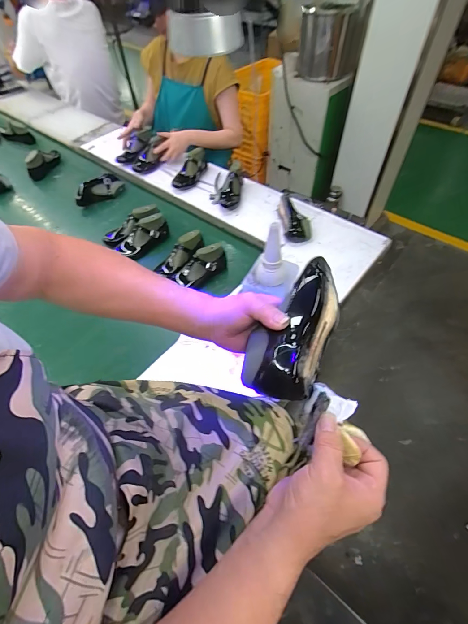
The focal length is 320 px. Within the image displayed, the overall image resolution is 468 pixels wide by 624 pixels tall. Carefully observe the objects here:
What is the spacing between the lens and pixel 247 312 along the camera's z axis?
1.251 ft

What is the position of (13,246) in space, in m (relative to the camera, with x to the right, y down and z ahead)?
(-0.214, -0.064, 0.306)

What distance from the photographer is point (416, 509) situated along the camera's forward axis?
1.187 metres

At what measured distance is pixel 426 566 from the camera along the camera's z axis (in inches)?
42.86

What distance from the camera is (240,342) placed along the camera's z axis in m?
0.421

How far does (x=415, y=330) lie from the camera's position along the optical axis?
1661 mm

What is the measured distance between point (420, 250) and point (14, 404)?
7.834 feet

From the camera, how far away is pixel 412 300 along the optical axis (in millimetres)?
1805

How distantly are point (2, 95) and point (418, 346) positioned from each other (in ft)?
9.125

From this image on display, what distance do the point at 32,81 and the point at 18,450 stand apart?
108.58 inches

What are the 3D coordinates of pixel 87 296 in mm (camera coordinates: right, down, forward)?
(-182, -20, 393)

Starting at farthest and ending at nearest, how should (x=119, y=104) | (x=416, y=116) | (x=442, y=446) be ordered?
(x=119, y=104)
(x=416, y=116)
(x=442, y=446)

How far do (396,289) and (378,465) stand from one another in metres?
1.777

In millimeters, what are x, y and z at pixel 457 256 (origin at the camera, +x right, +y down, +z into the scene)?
(1462, -363, 2072)

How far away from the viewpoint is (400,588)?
106.5 cm

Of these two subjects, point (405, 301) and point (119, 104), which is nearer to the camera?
point (405, 301)

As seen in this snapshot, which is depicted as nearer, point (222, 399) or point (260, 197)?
point (222, 399)

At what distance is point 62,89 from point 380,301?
2164mm

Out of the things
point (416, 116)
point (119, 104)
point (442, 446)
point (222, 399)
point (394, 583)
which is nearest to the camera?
point (222, 399)

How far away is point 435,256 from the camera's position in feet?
6.782

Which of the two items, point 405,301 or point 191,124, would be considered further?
point 405,301

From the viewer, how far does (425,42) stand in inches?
52.48

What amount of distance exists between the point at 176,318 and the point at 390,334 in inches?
60.22
